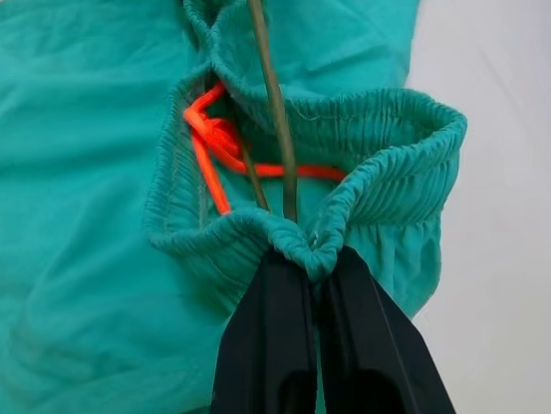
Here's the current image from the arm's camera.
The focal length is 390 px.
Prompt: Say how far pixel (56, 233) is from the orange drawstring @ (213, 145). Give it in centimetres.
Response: Approximately 7.5 centimetres.

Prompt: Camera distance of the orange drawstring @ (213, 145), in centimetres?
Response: Around 15.9 centimetres.

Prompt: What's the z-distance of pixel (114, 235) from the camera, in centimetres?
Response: Its depth is about 16.0 centimetres.

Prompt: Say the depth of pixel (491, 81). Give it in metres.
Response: Looks like 0.325 metres.

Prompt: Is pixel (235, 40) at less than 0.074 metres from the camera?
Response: No.

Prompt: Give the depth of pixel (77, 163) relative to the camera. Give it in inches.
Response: I'd estimate 7.0 inches.

